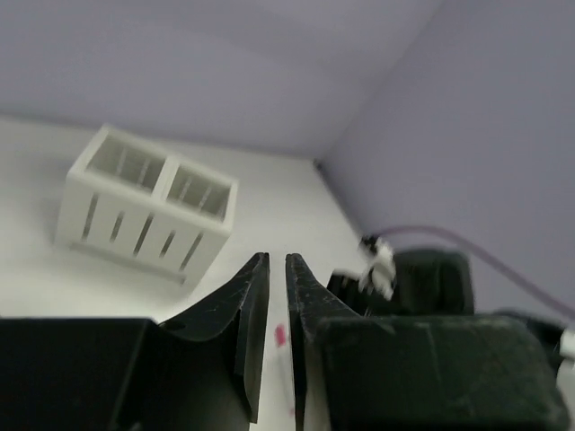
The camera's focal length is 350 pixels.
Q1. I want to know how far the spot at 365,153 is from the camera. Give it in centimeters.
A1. 86.0

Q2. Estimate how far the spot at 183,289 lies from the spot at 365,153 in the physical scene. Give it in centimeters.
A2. 55.9

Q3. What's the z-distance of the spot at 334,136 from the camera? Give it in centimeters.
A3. 92.4

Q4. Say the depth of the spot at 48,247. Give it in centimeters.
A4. 43.6

